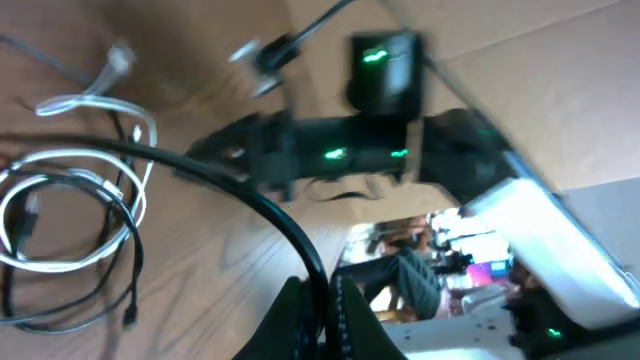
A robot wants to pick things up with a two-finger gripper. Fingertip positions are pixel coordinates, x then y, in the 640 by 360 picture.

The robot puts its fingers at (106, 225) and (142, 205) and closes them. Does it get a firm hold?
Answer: Yes

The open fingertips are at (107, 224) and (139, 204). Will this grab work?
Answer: Yes

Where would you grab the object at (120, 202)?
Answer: [[111, 223], [137, 206]]

